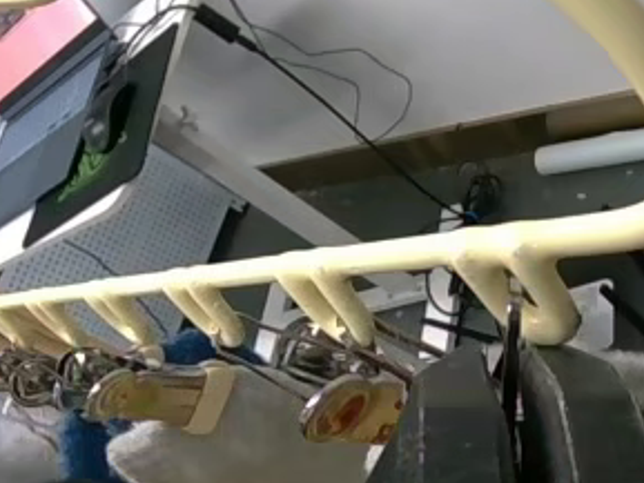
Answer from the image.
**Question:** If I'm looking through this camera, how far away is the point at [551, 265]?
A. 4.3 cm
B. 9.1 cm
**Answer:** B

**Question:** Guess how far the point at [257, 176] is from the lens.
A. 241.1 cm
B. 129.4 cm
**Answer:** B

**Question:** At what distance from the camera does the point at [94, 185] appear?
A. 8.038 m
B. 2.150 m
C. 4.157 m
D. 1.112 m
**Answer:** D

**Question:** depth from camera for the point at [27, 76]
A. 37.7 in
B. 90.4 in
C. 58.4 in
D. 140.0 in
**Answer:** C

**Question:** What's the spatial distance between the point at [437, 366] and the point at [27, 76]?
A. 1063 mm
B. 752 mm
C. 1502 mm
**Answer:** C

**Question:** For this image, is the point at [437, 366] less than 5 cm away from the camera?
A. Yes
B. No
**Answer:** B

